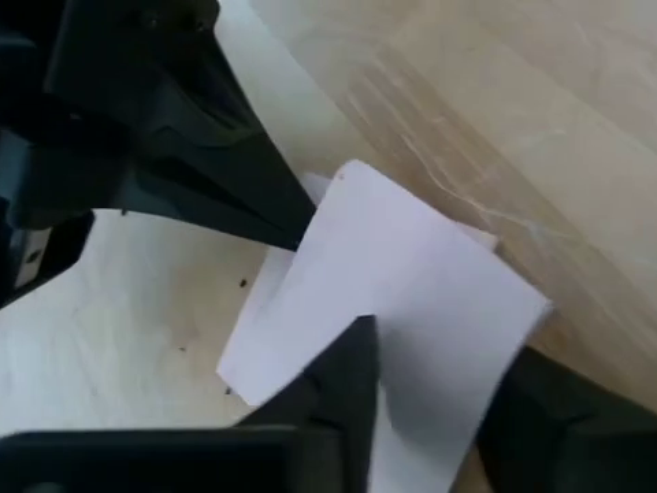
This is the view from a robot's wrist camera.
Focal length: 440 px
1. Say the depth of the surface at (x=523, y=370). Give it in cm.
7.2
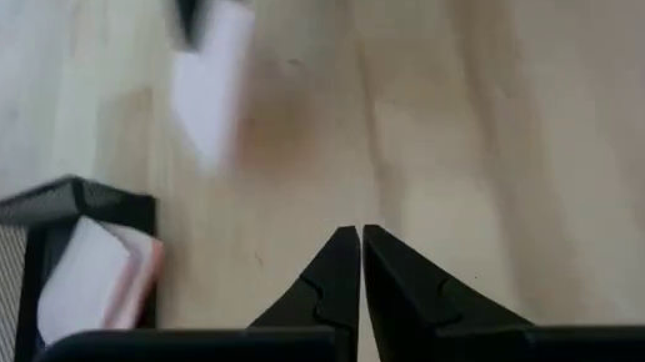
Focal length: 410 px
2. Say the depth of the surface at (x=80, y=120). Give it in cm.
27.8
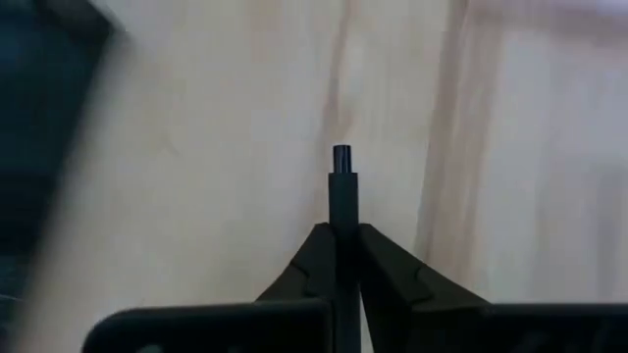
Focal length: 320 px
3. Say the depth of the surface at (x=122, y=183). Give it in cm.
14.3
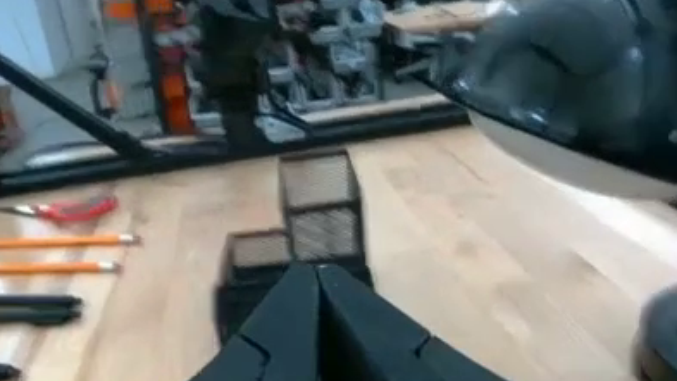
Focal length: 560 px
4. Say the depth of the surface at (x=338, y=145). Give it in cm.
76.4
